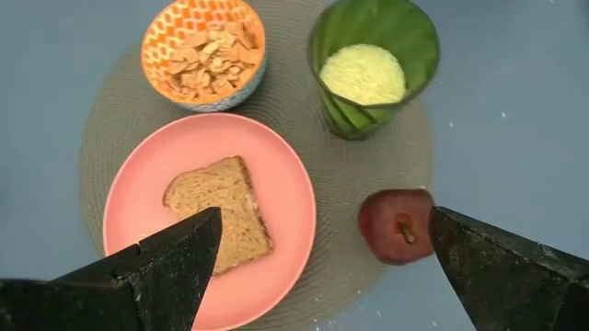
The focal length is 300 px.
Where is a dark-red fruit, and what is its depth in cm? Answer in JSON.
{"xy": [396, 225], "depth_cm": 21.6}
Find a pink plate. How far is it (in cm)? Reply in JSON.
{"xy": [138, 198], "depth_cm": 28.8}
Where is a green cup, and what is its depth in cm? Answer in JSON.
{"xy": [373, 64], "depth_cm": 24.9}
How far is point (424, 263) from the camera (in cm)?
27.4
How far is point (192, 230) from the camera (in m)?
0.083
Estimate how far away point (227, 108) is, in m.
0.318
